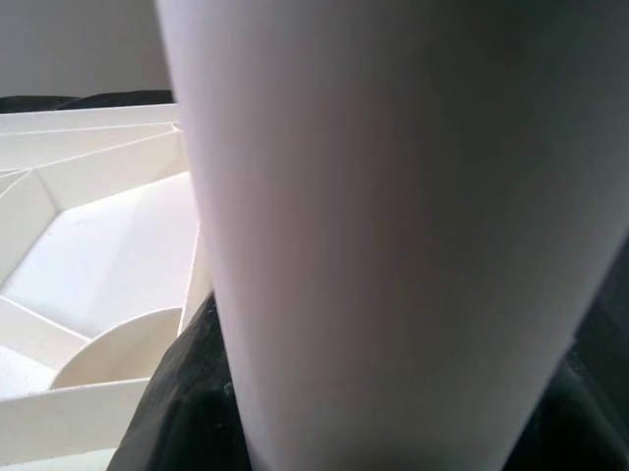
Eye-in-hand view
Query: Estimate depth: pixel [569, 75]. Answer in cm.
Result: Approx. 4.2 cm
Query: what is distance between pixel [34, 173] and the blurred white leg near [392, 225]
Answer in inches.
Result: Approx. 16.0 in
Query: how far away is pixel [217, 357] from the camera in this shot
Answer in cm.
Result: Approx. 6.5 cm
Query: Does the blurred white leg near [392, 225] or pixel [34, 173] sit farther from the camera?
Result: Pixel [34, 173]
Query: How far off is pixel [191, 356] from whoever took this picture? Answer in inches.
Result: Approx. 2.5 in
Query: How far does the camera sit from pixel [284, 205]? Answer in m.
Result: Approx. 0.052 m
